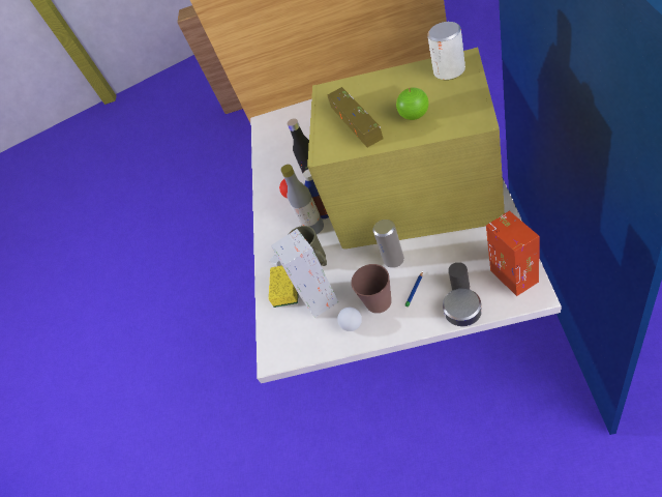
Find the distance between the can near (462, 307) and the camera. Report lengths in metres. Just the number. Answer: 1.25
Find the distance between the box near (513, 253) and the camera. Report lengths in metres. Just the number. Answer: 1.15
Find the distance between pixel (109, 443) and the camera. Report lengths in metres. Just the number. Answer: 2.34
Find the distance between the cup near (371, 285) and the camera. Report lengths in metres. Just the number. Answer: 1.36
